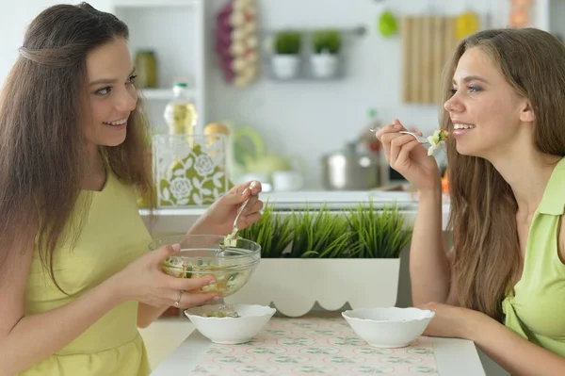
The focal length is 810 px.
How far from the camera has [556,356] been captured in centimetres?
148

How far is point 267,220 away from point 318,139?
2837 millimetres

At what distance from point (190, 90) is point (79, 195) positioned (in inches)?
113

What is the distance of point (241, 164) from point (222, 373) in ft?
10.1

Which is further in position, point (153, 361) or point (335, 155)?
point (335, 155)

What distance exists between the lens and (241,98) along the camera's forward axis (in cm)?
456

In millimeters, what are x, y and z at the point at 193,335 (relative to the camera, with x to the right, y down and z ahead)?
(-167, 276, 1523)

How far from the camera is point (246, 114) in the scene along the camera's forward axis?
4.56 m

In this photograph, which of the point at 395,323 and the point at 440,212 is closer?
the point at 395,323

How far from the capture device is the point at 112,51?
1.53 metres

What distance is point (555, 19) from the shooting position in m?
4.31

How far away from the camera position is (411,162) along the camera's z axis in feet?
5.80

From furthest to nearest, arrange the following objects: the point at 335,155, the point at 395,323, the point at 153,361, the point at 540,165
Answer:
1. the point at 335,155
2. the point at 153,361
3. the point at 540,165
4. the point at 395,323

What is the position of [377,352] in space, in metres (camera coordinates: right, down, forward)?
(0.16, 0.28, 1.39)

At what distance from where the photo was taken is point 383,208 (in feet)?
5.86

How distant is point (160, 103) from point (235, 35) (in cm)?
56

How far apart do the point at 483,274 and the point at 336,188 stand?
8.03 ft

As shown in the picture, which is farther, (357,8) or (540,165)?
(357,8)

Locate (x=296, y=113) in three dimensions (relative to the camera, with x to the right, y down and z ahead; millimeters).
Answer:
(77, -417, 4539)

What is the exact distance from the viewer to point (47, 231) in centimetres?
146

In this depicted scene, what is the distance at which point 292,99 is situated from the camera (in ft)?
14.9

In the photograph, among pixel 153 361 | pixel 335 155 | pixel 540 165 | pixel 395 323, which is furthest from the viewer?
pixel 335 155

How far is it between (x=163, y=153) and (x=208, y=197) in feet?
0.51
